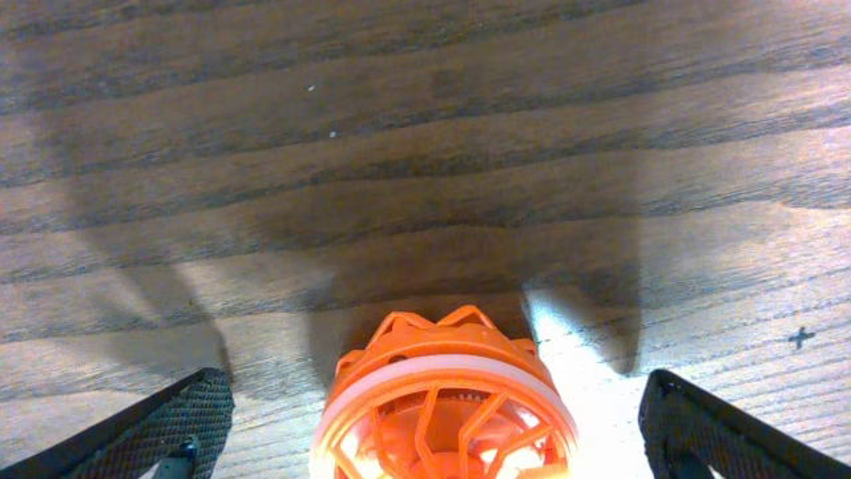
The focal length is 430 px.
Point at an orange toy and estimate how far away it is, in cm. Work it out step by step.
Pixel: (446, 398)
Edge pixels: (331, 392), (556, 392)
Apparent span = 556 − 331 = 225 px
Actual span ≈ 4.1 cm
Depth = focal length × actual span ÷ apparent span = 430 × 4.1 ÷ 225 = 7.8 cm
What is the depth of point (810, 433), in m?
0.11
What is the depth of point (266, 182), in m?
0.08
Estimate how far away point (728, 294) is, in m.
0.10
